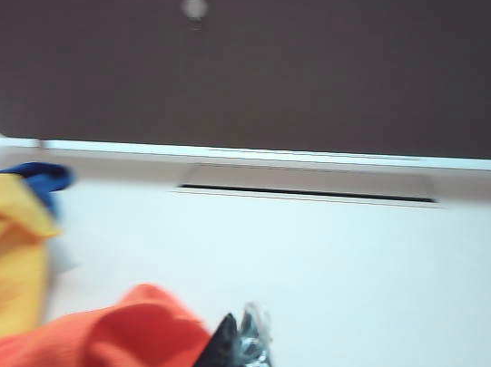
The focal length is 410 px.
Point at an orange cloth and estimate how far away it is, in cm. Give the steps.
Pixel: (143, 338)
Opposite edges: (28, 332), (207, 332)
Size in pixels = 207 - 28 = 179 px
Physical size ~ 13.7 cm
Distance = focal length * physical size / size in pixels = 410 * 13.7 / 179 = 31.4 cm
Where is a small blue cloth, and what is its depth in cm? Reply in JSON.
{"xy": [44, 178], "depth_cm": 60.9}
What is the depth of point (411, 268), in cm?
42.9
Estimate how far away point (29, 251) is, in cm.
38.3
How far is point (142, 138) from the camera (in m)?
0.732
